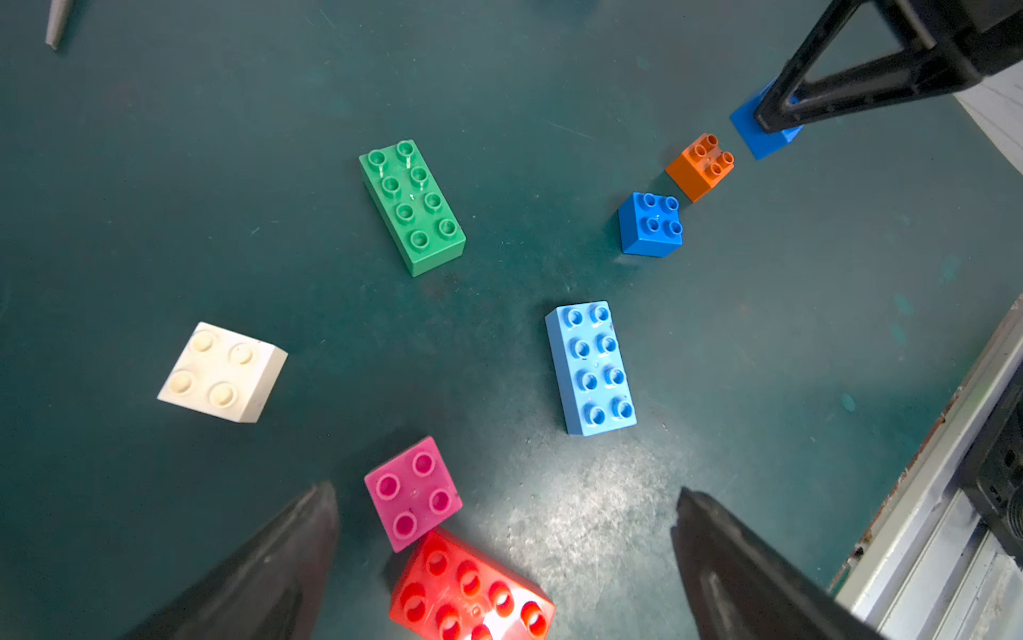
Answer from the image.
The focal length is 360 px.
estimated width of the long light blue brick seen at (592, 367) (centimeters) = 3.5
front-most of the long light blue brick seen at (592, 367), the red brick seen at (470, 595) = red brick
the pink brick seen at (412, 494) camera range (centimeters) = 14.9
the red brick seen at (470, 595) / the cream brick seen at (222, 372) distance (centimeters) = 13.0
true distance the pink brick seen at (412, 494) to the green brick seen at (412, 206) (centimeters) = 12.6
